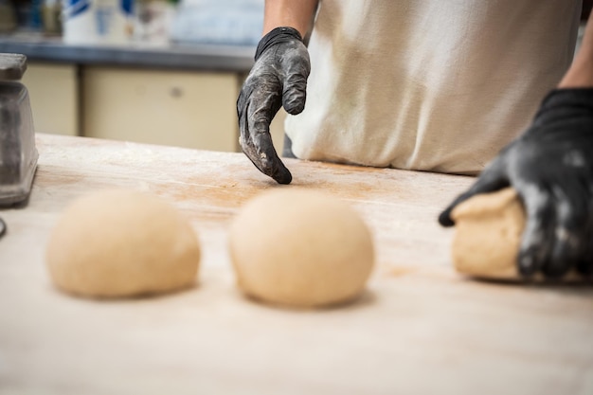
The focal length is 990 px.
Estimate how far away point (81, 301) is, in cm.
86.4
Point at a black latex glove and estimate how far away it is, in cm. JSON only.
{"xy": [550, 185], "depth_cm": 90.7}
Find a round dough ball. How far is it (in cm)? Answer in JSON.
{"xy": [122, 247], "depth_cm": 86.1}
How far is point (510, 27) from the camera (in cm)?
135.1
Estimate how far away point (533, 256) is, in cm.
88.9
